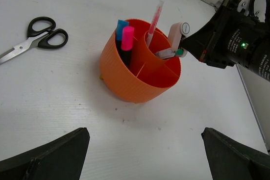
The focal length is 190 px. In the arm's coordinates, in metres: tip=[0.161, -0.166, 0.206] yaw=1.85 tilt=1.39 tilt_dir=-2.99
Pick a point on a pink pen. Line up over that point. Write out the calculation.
Pink pen: at (154, 20)
Where the gripper would land: (76, 168)
Offset right in the picture ≈ 0.052 m
Offset up in the picture ≈ 0.225 m
Picture right, in the arm's axes = (cos(yaw), sin(yaw)) = (cos(1.85), sin(1.85)) = (-0.276, 0.961)
Picture up, in the arm's axes = (-sin(yaw), cos(yaw)) = (-0.961, -0.276)
Move = offset right × picture right + offset up × picture up = 0.052 × (-0.276, 0.961) + 0.225 × (-0.961, -0.276) = (-0.231, -0.012) m
Goal = tip + move = (0.161, -0.166) + (-0.231, -0.012) = (-0.070, -0.178) m
Distance to move = √((-0.231)² + (-0.012)²) = 0.231 m
Lined up before the move (within 0.02 m)? 0.231 ≥ 0.02, so no
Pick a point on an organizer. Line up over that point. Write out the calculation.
Organizer: at (137, 86)
Where the gripper would land: (76, 168)
Offset right in the picture ≈ 0.058 m
Offset up in the picture ≈ 0.131 m
Picture right, in the arm's axes = (cos(yaw), sin(yaw)) = (cos(1.85), sin(1.85)) = (-0.276, 0.961)
Picture up, in the arm's axes = (-sin(yaw), cos(yaw)) = (-0.961, -0.276)
Move = offset right × picture right + offset up × picture up = 0.058 × (-0.276, 0.961) + 0.131 × (-0.961, -0.276) = (-0.142, 0.020) m
Goal = tip + move = (0.161, -0.166) + (-0.142, 0.020) = (0.019, -0.146) m
Distance to move = √((-0.142)² + 0.020²) = 0.143 m
Lined up before the move (within 0.02 m)? 0.143 ≥ 0.02, so no
